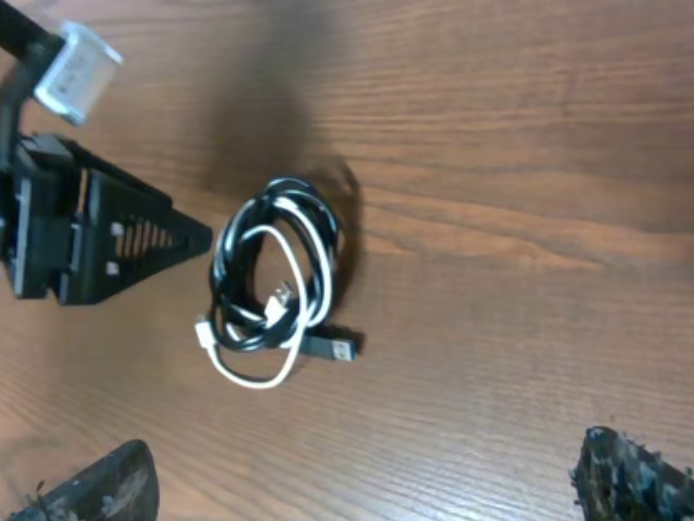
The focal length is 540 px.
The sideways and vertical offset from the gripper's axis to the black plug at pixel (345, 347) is 0.01 meters left and 0.09 meters down.
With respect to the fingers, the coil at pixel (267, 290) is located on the left.
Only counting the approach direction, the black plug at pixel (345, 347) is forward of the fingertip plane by 0.20 meters.
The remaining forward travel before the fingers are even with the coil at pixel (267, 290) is 0.27 meters.
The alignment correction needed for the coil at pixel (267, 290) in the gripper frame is 0.06 meters left and 0.08 meters down.
